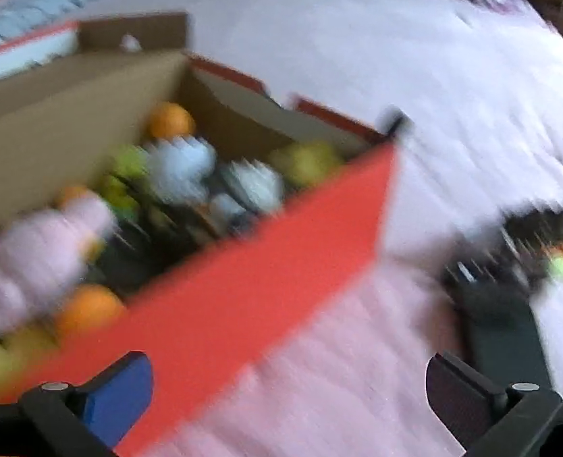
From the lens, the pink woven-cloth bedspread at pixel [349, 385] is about 331 millimeters away.
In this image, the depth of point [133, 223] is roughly 295 millimeters.
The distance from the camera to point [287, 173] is 391 millimeters.
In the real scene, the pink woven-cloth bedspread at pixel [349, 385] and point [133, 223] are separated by 178 millimeters, point to point.
